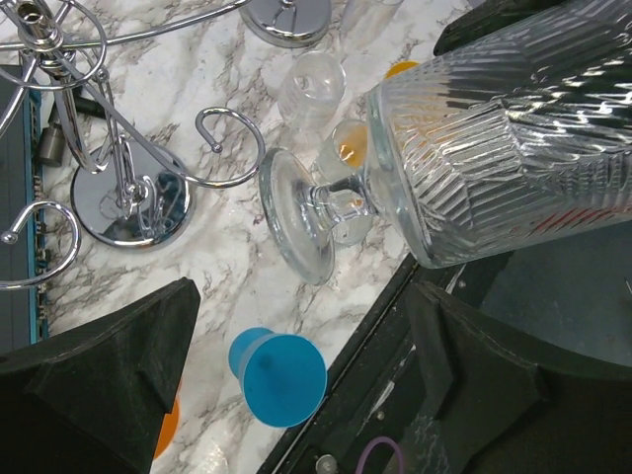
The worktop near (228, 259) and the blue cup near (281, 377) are 7.7 inches apart.
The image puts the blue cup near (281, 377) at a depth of 15.3 inches.
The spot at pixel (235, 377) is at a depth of 19.9 inches.
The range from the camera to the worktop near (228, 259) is 20.7 inches.
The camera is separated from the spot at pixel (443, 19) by 27.4 inches.
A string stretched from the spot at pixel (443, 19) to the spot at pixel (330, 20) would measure 9.1 inches.
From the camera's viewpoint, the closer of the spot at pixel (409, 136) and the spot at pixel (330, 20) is the spot at pixel (409, 136).
